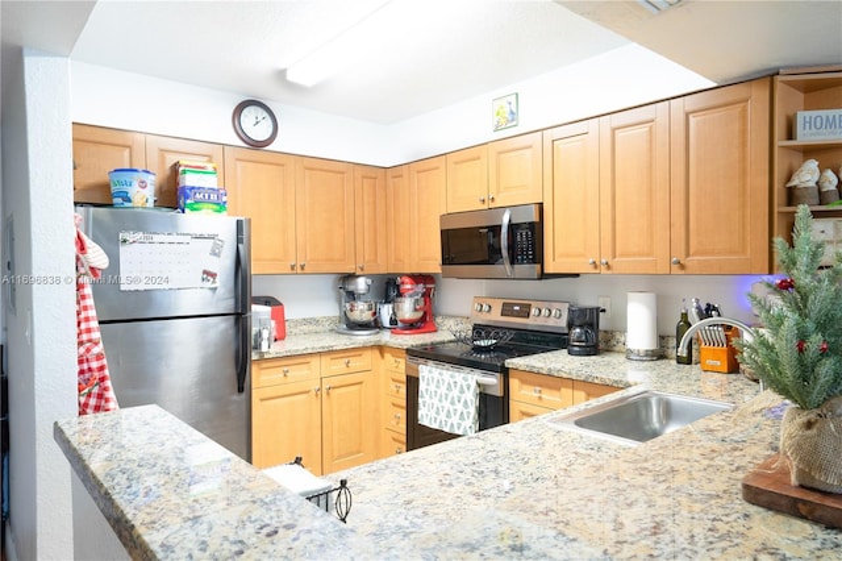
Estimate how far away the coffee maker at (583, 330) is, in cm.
276.2
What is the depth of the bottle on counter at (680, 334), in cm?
248.4
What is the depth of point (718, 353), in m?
2.301
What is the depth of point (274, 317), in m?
3.380
